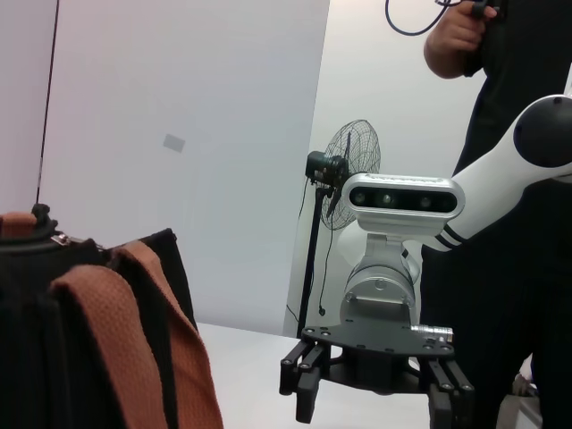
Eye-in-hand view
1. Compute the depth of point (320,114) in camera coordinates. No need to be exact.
91 in
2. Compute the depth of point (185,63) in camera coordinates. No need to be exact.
31 in
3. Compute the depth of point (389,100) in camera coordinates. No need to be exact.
89 in
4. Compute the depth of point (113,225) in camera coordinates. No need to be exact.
32 in
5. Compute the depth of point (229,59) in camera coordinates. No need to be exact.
31 in
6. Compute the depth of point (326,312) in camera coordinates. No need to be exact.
104 in
